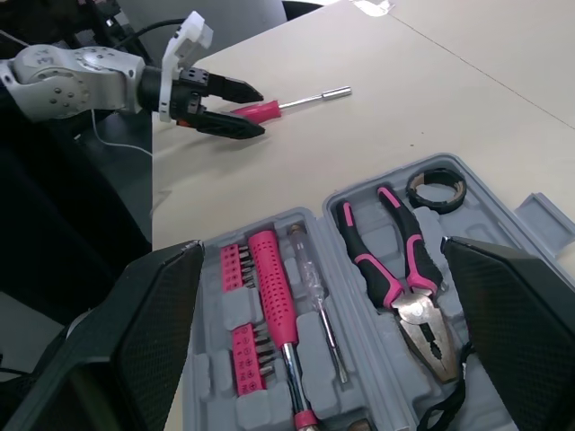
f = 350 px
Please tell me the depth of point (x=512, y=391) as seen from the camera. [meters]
~0.072 meters.

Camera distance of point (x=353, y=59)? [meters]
~0.489 meters.

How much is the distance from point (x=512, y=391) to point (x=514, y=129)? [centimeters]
~31.5 centimeters.

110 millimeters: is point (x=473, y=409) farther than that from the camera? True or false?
True.

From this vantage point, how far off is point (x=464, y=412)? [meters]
~0.188 meters.

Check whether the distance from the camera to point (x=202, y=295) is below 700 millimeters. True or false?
True.

